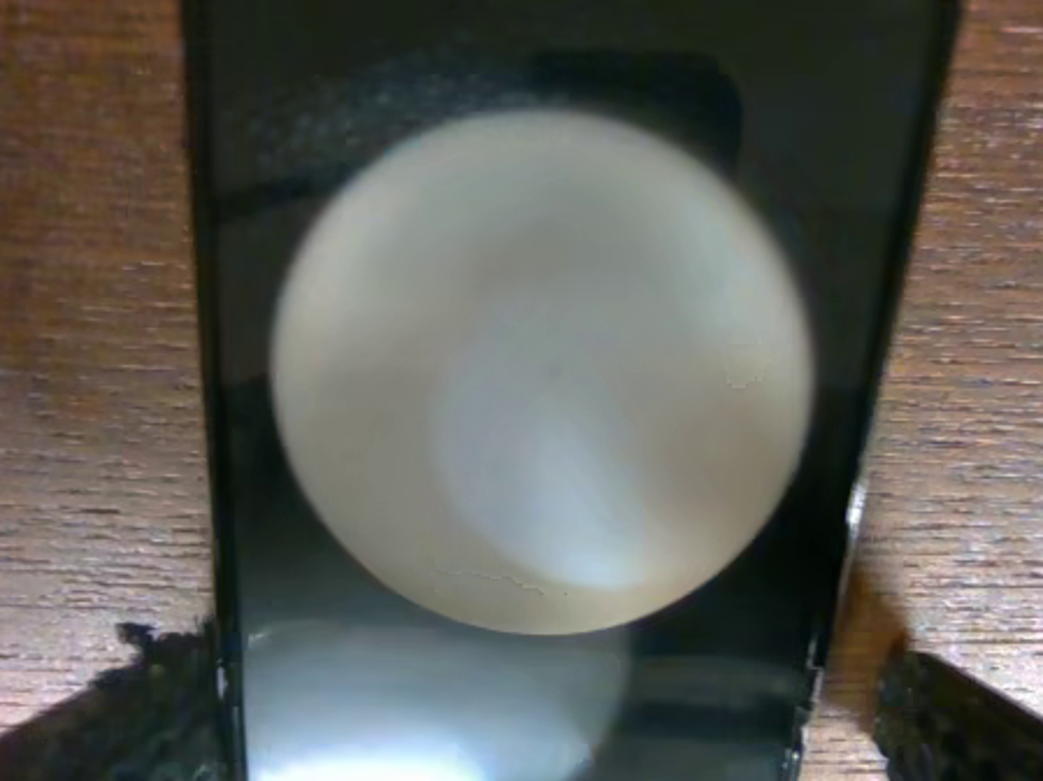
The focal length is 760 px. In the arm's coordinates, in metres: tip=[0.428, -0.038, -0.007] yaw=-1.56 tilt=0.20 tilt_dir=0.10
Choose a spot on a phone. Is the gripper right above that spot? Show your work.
Phone: pixel (426, 724)
Where the gripper would land: (563, 684)
Gap right in the image ~ -0.018 m
Gap up in the image ~ -0.006 m
Image right, in the arm's axes = (cos(yaw), sin(yaw)) = (cos(-1.56), sin(-1.56)) = (0.011, -1.000)
Image up, in the arm's axes = (-sin(yaw), cos(yaw)) = (1.000, 0.011)
Move = gap right * image right + gap up * image up = -0.018 * (0.011, -1.000) + (-0.006) * (1.000, 0.011) = (-0.006, 0.018) m
Goal = tip + move = (0.428, -0.038) + (-0.006, 0.018) = (0.422, -0.020) m
Length of the move = sqrt((-0.006)**2 + 0.018**2) = 0.019 m
Lined up (within 0.02 m)? 0.019 < 0.02, so yes
